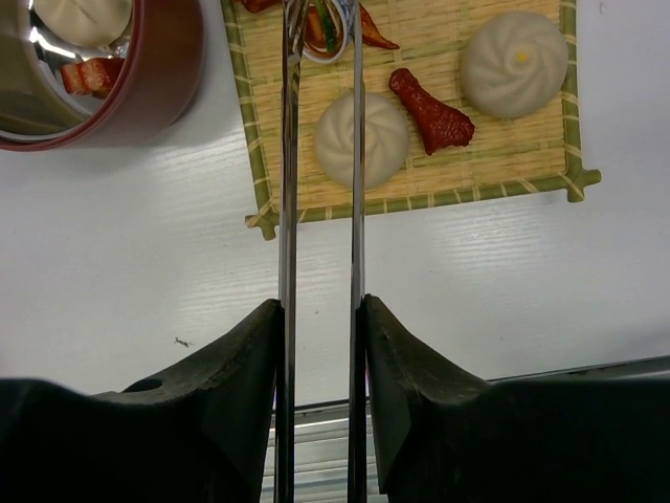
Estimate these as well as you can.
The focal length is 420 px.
does the spot at pixel (x=344, y=342) sit closer to the lens than the spot at pixel (x=512, y=190) does
[A] No
[B] Yes
A
So how far is the spot at pixel (x=620, y=351) from the spot at pixel (x=131, y=143)?
[A] 20.0 cm
[B] 37.6 cm
[C] 10.6 cm
B
Relative to the camera, is the spot at pixel (x=131, y=143) farther off than the spot at pixel (x=306, y=356)?
[A] Yes
[B] No
B
